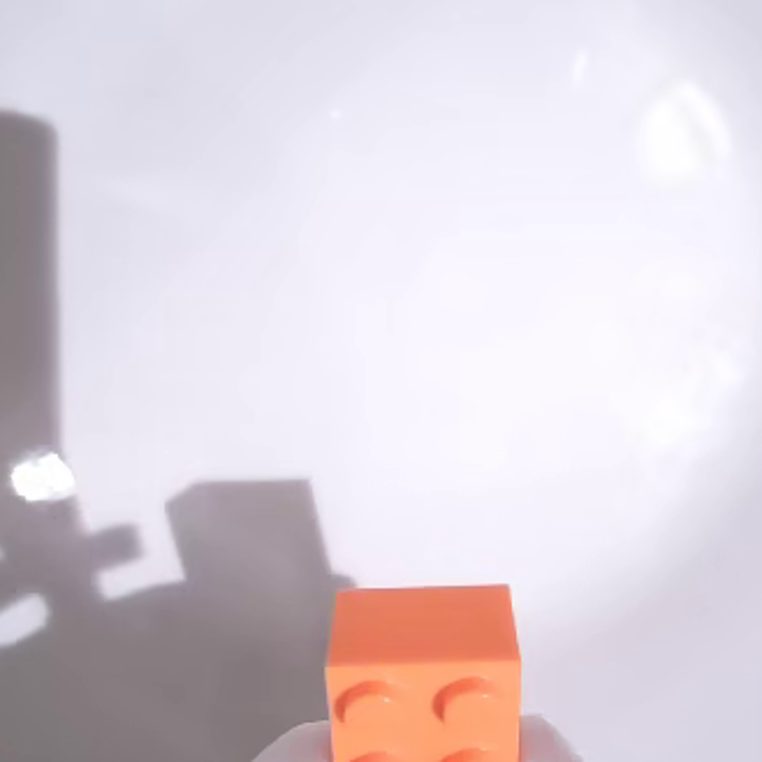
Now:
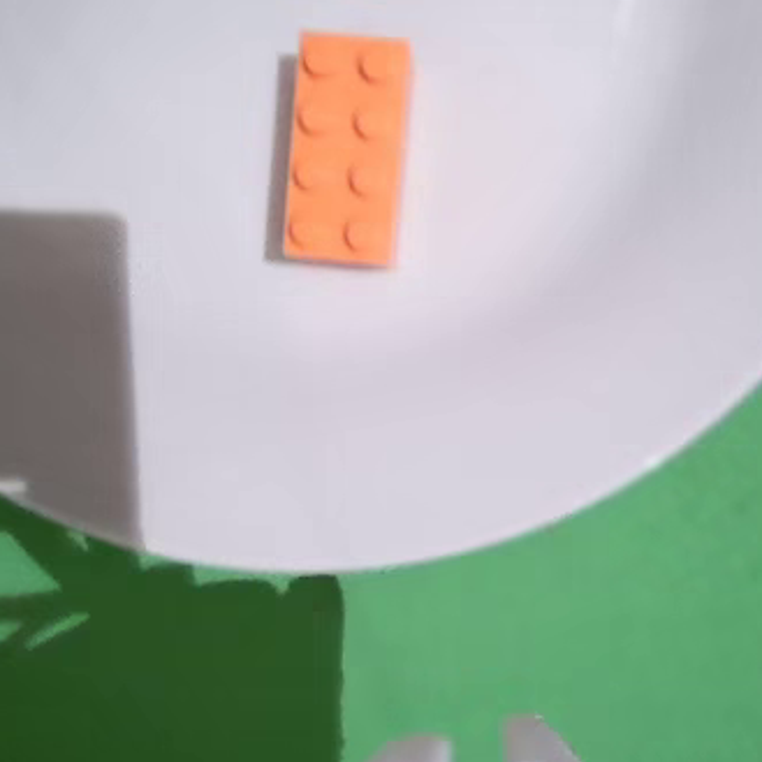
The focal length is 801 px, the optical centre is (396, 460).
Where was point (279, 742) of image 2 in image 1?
out of view
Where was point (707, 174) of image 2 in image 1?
out of view
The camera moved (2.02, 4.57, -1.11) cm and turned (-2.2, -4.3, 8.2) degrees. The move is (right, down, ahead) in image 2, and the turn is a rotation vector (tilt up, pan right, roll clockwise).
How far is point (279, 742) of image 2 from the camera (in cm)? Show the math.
In image 1: out of view, so can't triangulate
Depth by eye ≈ 15.1 cm
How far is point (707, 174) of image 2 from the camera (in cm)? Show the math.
In image 1: out of view, so can't triangulate
Depth by eye ≈ 13.2 cm
